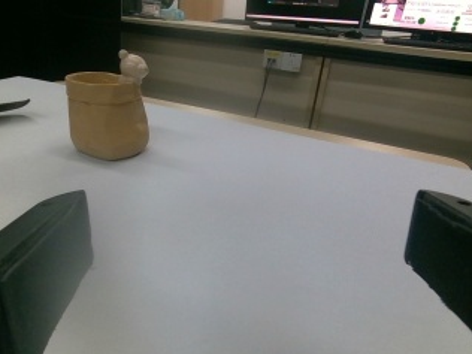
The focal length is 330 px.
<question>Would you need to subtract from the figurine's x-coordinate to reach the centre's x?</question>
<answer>no</answer>
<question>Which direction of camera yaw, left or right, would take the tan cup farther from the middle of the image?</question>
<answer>right</answer>
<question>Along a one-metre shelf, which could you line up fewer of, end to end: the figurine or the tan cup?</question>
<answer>the tan cup</answer>
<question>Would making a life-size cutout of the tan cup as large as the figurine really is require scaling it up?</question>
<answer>no</answer>
